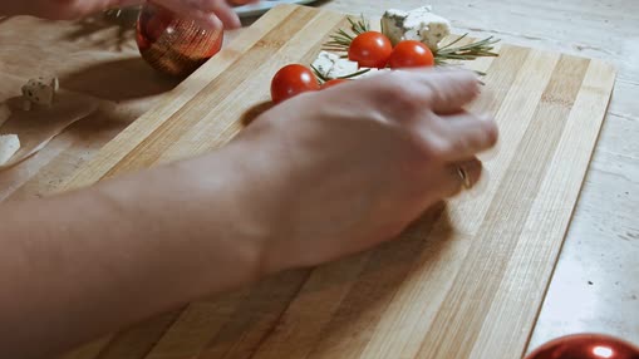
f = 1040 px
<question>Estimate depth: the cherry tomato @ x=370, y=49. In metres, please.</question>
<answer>0.67 m</answer>
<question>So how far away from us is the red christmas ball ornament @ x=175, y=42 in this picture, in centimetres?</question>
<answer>69 cm</answer>
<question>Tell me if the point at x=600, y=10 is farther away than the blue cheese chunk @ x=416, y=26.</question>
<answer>yep</answer>
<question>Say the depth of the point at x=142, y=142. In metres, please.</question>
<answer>0.62 m</answer>
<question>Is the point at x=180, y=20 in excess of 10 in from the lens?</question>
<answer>yep</answer>
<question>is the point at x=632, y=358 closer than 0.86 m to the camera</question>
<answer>yep</answer>
